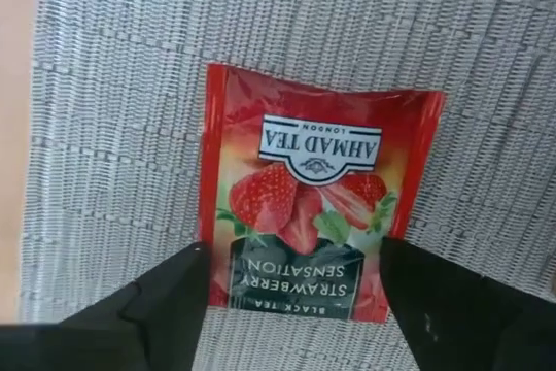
Operator: Find the gripper displacement, left-right and up-down in the camera view, that aligns it with the red strawberry sachet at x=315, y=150. [inches]
Robot: Right 0.1 in and up 1.4 in
